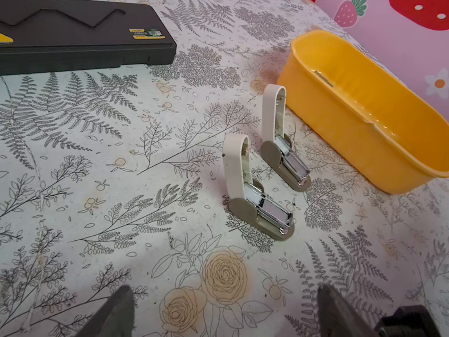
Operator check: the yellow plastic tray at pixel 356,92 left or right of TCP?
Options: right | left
right
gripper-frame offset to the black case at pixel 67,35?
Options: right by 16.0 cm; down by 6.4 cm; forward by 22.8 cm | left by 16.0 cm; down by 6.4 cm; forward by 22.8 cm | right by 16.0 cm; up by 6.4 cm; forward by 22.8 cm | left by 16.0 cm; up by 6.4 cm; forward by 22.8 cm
left by 16.0 cm; up by 6.4 cm; forward by 22.8 cm
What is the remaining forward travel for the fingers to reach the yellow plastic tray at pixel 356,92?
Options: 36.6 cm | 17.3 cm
36.6 cm
